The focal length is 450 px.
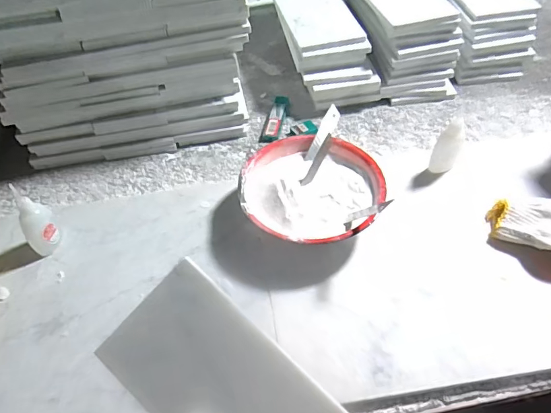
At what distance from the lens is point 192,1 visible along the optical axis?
0.53 metres

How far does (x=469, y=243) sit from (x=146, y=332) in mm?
373

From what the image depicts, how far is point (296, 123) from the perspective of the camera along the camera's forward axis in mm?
679

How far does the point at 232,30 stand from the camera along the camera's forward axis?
570mm

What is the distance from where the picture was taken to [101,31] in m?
0.54

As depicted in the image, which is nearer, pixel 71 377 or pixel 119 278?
pixel 71 377

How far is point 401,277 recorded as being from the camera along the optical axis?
49.7 cm

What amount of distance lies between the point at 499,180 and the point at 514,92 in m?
0.22

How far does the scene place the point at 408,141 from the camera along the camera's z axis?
64.5 cm

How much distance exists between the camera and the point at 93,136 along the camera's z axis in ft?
2.06

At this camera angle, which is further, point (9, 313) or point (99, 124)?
point (99, 124)

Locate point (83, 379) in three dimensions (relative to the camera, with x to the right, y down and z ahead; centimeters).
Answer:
(-18.9, 17.0, 44.4)

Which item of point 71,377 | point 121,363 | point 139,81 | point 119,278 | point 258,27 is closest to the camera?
point 121,363

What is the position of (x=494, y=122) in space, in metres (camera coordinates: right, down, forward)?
(0.321, -0.123, 0.660)

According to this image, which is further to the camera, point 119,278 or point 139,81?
point 139,81

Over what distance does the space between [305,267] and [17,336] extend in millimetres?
309

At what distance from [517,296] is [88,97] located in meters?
0.56

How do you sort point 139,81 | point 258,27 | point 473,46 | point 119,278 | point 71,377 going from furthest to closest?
1. point 258,27
2. point 473,46
3. point 139,81
4. point 119,278
5. point 71,377

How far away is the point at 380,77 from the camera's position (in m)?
0.70

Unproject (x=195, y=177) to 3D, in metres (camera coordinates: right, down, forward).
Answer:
(-0.112, -0.041, 0.624)

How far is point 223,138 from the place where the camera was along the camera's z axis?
2.193ft

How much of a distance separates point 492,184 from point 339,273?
0.24 meters

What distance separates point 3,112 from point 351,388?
20.95 inches
